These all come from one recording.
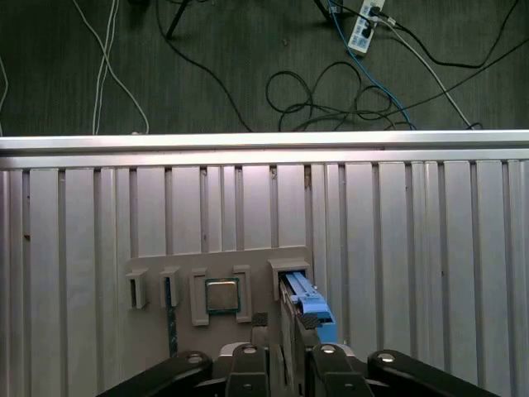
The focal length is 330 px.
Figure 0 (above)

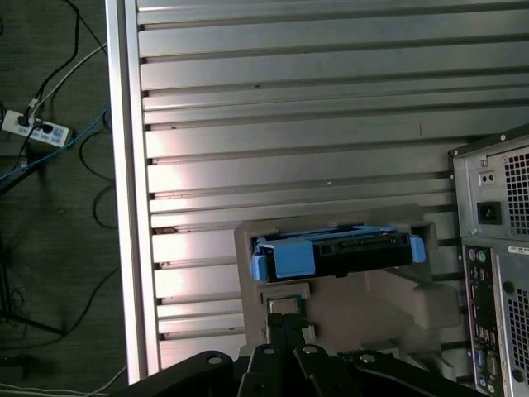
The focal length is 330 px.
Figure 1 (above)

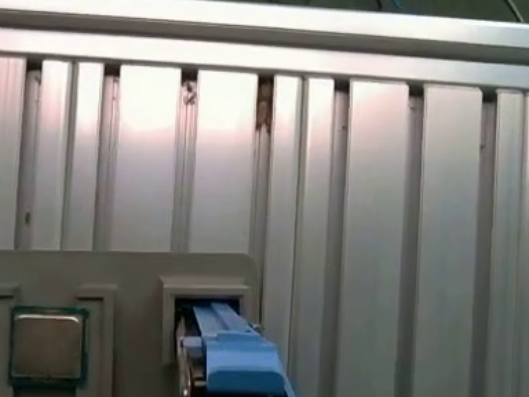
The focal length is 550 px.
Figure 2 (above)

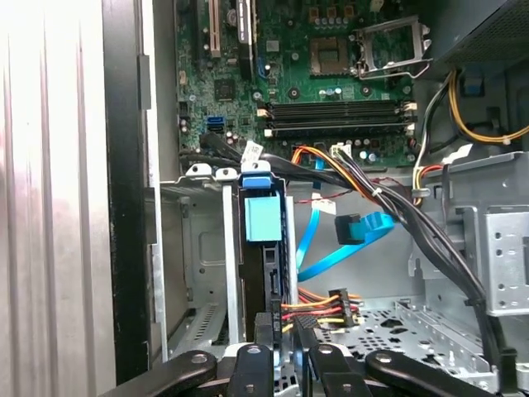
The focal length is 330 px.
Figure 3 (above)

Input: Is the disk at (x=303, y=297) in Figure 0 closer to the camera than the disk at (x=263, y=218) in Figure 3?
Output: nope
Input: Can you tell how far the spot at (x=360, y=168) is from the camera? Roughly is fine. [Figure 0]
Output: 39 centimeters
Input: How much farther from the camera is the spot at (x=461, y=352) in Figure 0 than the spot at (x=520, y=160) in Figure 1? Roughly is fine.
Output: 8 centimeters
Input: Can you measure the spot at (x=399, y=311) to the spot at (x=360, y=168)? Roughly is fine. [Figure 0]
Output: 17 centimeters
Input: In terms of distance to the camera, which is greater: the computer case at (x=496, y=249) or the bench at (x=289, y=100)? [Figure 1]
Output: the bench
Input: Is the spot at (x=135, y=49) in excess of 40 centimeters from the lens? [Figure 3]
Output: nope
